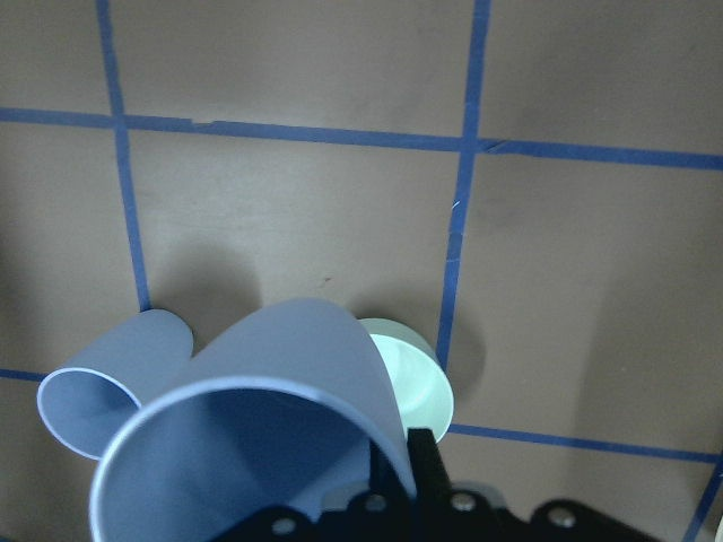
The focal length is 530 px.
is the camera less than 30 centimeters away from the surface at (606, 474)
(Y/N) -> N.
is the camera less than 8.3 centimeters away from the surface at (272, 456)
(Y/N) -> N.
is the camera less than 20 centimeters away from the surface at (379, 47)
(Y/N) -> N.
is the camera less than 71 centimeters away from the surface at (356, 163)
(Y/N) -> Y.
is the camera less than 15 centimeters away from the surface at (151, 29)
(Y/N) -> N.
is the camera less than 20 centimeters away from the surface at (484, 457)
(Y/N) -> N.
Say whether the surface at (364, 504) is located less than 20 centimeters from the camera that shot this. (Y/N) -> Y.
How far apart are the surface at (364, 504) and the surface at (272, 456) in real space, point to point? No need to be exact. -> 9 centimeters.
